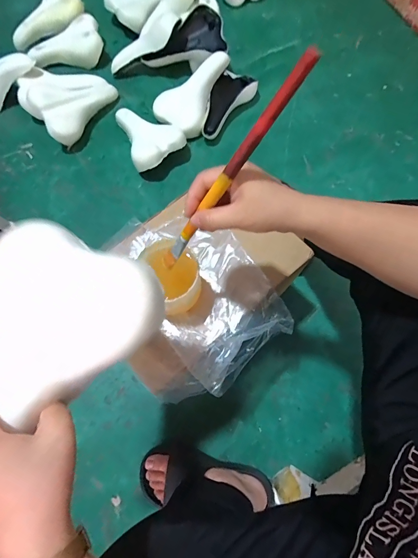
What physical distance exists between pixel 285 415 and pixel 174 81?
1017 millimetres

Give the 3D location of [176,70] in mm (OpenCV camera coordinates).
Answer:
(-102, -655, 981)

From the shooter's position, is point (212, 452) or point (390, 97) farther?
point (390, 97)

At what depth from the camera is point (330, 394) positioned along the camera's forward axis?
701 mm

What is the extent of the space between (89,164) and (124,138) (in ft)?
0.435

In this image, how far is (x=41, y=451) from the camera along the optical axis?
0.757 feet

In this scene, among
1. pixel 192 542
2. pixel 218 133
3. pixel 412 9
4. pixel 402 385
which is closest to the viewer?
pixel 192 542

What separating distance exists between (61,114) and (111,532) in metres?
0.985

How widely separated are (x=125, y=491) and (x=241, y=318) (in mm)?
462

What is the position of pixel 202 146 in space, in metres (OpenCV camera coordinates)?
(-0.019, -0.386, 0.912)

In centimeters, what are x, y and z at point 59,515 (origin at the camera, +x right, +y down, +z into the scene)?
(-10.5, 16.5, 21.8)

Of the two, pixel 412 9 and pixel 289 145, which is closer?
pixel 289 145

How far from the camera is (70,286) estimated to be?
28.6 cm

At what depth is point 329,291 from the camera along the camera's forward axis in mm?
757

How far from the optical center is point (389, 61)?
1.028m

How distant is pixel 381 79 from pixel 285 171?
0.478 m

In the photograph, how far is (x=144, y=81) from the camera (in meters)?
0.976

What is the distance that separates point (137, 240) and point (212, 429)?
42.8cm

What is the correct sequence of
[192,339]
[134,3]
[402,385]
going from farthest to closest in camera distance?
1. [134,3]
2. [192,339]
3. [402,385]

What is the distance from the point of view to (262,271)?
1.739 feet

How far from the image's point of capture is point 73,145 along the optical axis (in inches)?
35.52

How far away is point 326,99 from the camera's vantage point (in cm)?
97.7

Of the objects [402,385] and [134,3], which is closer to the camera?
[402,385]
